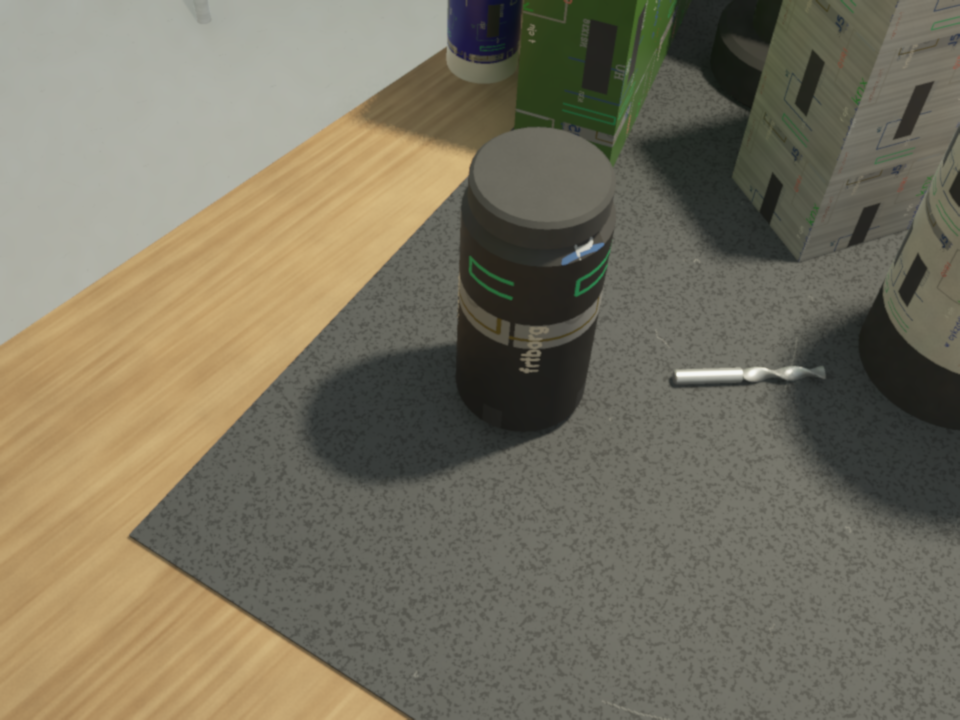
From the jar near (531, 275) to the surface at (740, 109) it is 31.0 centimetres.
The z-distance from the camera to the jar near (531, 275) is 43.6 centimetres.
From the lens, the surface at (459, 358) is about 51.5 centimetres away.
The estimated distance from the surface at (207, 712) to the surface at (911, 59) is 42.1 centimetres.
The depth of the surface at (911, 59) is 50.9 centimetres.
The segment joining the surface at (620, 35) and the surface at (349, 383) has a length of 22.3 centimetres.
The surface at (740, 109) is at a depth of 68.4 centimetres.
